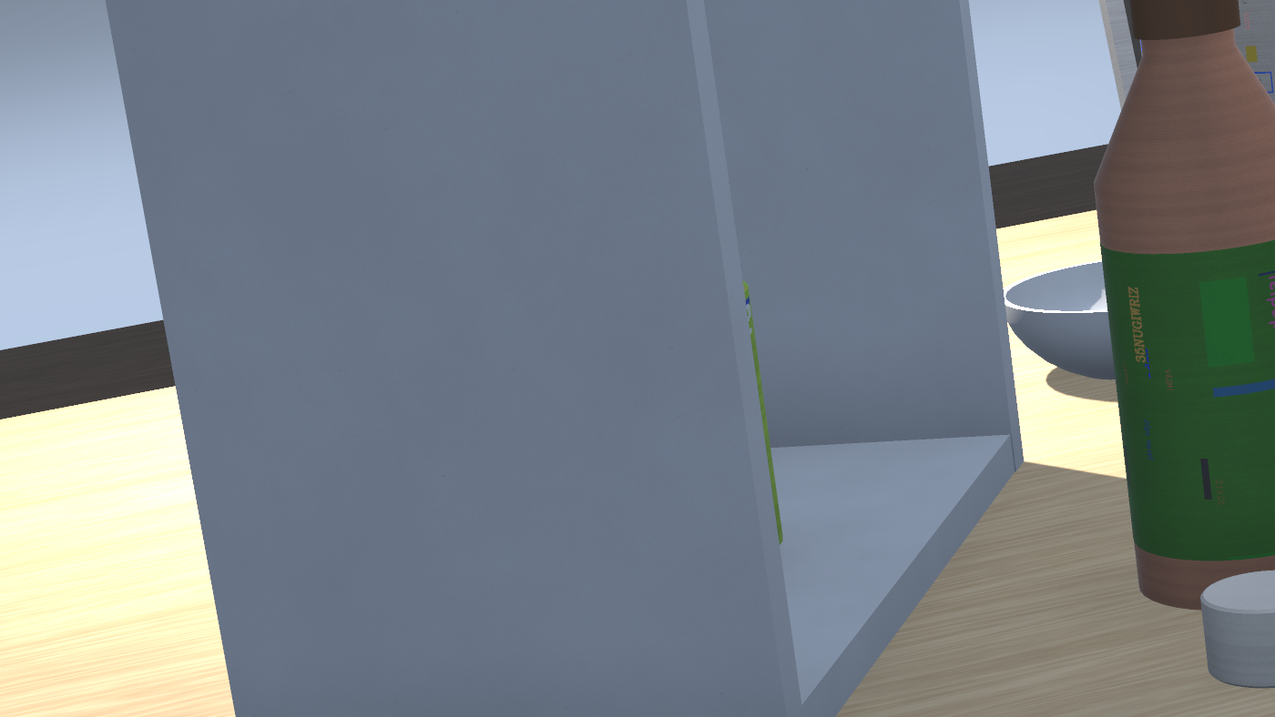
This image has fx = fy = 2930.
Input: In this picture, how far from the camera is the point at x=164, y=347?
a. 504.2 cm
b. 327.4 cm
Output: a. 504.2 cm
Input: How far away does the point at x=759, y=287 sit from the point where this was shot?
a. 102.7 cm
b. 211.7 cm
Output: a. 102.7 cm
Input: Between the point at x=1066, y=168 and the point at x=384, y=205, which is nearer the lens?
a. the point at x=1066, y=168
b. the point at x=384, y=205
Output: b. the point at x=384, y=205
